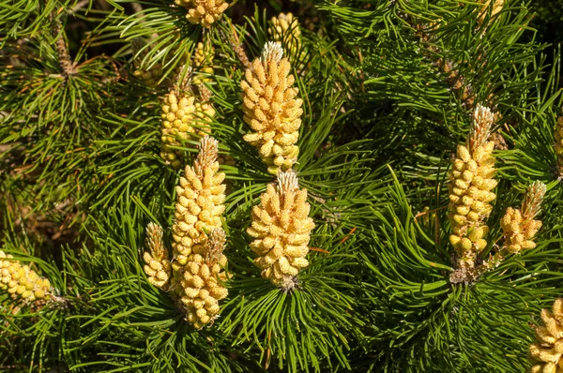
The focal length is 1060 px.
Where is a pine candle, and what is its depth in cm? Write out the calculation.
Position in the image: (472, 190)
Endpoints: (463, 267), (479, 104)
Size in the image = sqrt((479 - 463)^2 + (267 - 104)^2) = 164 px
Physical size ≈ 7.3 cm
Depth = focal length * physical size / size in the image = 1060 * 7.3 / 164 = 47.2 cm
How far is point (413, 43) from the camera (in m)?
0.563
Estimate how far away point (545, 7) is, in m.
0.670
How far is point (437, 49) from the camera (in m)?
0.571
